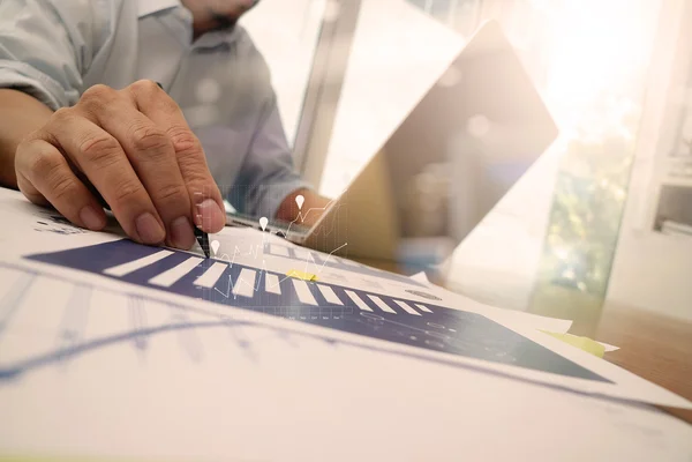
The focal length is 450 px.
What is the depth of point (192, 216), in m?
0.28
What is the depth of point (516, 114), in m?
0.50
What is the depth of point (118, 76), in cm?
67.2
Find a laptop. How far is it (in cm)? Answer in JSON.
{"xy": [438, 162], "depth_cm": 48.4}
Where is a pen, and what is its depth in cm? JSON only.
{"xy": [197, 232], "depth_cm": 28.5}
